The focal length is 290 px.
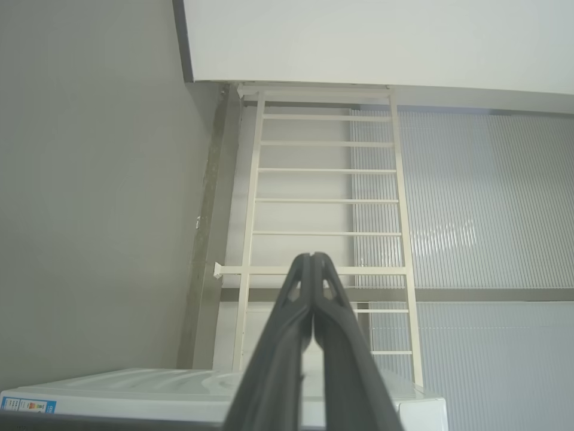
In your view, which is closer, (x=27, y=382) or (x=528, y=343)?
(x=27, y=382)

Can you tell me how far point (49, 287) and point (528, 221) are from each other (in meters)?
1.714

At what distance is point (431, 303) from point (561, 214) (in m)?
0.758

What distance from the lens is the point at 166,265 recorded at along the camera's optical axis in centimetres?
108.7

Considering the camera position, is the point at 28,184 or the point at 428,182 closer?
the point at 28,184

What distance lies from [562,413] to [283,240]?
134.9 cm

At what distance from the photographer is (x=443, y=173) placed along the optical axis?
1.355 m

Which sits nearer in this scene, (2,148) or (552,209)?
(2,148)

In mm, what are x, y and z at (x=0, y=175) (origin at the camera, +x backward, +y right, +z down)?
(-555, -510, -71)

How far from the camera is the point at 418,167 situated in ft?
4.518

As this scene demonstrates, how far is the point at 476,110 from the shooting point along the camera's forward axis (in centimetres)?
141.9

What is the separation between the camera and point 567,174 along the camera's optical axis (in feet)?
4.144

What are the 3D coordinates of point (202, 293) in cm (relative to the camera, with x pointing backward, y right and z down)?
(-118.9, -32.6, 30.2)

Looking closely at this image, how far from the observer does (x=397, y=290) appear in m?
1.169

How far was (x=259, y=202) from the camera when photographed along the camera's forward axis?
137.0 centimetres

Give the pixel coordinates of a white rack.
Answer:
[325,200]

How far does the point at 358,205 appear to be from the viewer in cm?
131.6

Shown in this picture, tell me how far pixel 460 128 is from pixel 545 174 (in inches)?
18.01
